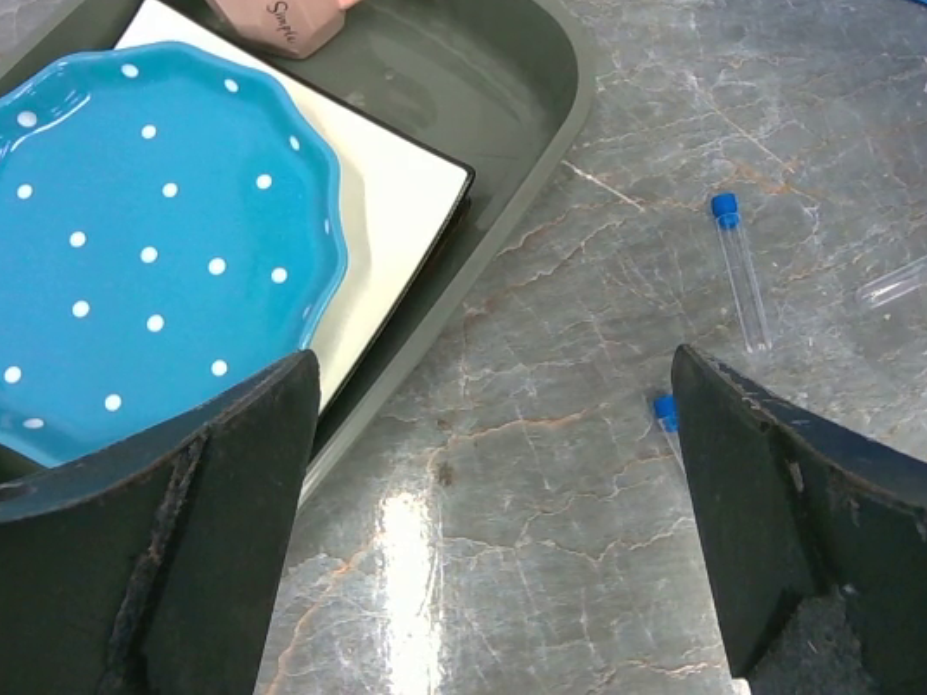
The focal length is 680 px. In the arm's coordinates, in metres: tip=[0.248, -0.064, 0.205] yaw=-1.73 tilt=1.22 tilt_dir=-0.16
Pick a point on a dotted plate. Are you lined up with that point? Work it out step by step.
Dotted plate: at (140, 249)
Spot straight below the gripper: (504, 453)
Offset right in the picture ≈ -0.168 m
Offset up in the picture ≈ 0.087 m
Picture right, in the arm's axes = (cos(yaw), sin(yaw)) = (cos(-1.73), sin(-1.73)) = (-0.159, -0.987)
Picture up, in the arm's axes = (-sin(yaw), cos(yaw)) = (0.987, -0.159)
Move = offset right × picture right + offset up × picture up = -0.168 × (-0.159, -0.987) + 0.087 × (0.987, -0.159) = (0.113, 0.152) m
New position = tip + move = (0.248, -0.064) + (0.113, 0.152) = (0.361, 0.088) m
Distance to move = √(0.113² + 0.152²) = 0.189 m
Lined up (within 0.02 m)? 0.189 ≥ 0.02, so no
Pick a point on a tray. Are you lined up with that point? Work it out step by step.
Tray: at (464, 56)
Spot straight below the gripper: (504, 453)
Offset right in the picture ≈ -0.023 m
Offset up in the picture ≈ 0.227 m
Picture right, in the arm's axes = (cos(yaw), sin(yaw)) = (cos(-1.73), sin(-1.73)) = (-0.159, -0.987)
Picture up, in the arm's axes = (-sin(yaw), cos(yaw)) = (0.987, -0.159)
Move = offset right × picture right + offset up × picture up = -0.023 × (-0.159, -0.987) + 0.227 × (0.987, -0.159) = (0.228, -0.013) m
New position = tip + move = (0.248, -0.064) + (0.228, -0.013) = (0.476, -0.077) m
Distance to move = √(0.228² + (-0.013)²) = 0.228 m
Lined up (within 0.02 m)? 0.228 ≥ 0.02, so no
